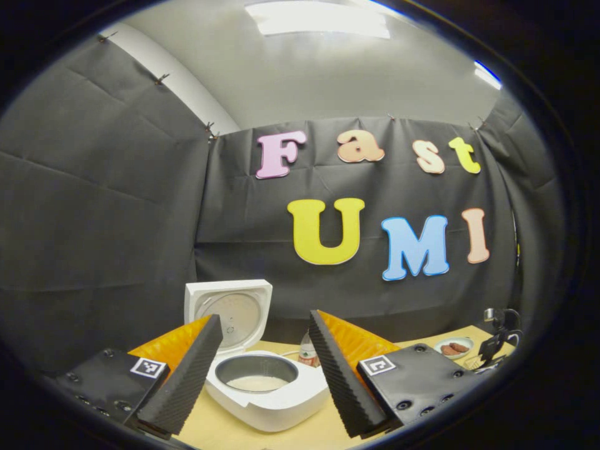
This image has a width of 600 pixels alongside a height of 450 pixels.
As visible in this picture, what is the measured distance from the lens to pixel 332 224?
0.901m

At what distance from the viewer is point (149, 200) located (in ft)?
2.254

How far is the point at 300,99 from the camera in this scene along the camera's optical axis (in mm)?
2214

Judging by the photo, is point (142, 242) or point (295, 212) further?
point (295, 212)

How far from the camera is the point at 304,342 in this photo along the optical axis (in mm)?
609

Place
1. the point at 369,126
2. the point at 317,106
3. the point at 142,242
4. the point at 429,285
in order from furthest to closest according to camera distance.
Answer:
1. the point at 317,106
2. the point at 369,126
3. the point at 429,285
4. the point at 142,242

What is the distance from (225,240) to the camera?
975mm

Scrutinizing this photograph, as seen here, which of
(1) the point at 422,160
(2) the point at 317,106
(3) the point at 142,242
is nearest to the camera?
(3) the point at 142,242

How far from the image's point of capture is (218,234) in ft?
3.269

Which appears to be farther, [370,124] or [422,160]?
[370,124]

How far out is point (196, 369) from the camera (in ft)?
0.232

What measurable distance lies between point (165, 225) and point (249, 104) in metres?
2.561

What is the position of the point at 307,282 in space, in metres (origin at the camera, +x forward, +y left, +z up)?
(0.844, -0.038, -0.287)

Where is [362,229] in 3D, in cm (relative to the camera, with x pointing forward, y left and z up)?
(86.6, -28.0, -2.3)

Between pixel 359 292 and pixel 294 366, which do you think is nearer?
pixel 294 366

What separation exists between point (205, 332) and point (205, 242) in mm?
1001

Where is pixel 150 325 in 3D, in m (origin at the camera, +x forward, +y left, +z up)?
(0.583, 0.626, -0.513)

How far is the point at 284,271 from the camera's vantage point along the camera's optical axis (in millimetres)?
875

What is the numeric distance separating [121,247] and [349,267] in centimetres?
93.4

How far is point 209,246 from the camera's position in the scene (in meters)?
0.983

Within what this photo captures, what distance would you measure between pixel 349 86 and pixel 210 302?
2.745 meters

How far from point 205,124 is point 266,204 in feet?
3.137

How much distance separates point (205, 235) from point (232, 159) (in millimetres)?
571
